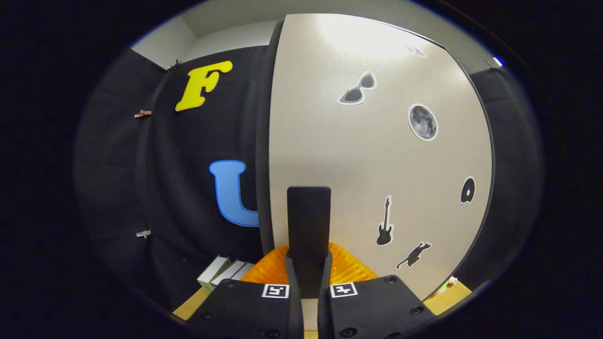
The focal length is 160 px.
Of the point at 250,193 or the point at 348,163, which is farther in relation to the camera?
the point at 250,193

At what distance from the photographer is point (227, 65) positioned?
0.53 metres

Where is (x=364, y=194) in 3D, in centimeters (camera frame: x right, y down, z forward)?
(6.5, 3.0, 15.7)

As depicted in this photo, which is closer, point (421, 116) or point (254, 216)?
point (421, 116)

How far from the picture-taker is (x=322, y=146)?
0.16 meters

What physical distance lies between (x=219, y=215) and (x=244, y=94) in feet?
1.79

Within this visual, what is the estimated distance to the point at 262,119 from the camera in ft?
0.55

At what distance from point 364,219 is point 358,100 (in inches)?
5.86

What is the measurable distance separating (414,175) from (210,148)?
632 millimetres

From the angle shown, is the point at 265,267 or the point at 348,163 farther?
the point at 348,163

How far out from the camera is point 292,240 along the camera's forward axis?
12.0 cm

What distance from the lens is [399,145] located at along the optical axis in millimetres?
153

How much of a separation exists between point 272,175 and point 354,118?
0.11 meters

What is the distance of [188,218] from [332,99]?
71.2 cm

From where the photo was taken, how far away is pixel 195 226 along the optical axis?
537 millimetres

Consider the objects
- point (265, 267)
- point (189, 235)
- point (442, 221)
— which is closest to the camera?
point (265, 267)

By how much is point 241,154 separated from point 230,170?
7.6 centimetres

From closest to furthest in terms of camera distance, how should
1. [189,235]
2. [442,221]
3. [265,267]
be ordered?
[265,267]
[442,221]
[189,235]

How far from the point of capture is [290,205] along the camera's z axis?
120 mm

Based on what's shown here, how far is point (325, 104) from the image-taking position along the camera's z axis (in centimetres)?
15.9

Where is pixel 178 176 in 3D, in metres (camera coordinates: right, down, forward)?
(-0.510, 0.030, 0.531)

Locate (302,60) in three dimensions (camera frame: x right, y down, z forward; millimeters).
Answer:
(-1, -158, 160)

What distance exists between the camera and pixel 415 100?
149mm
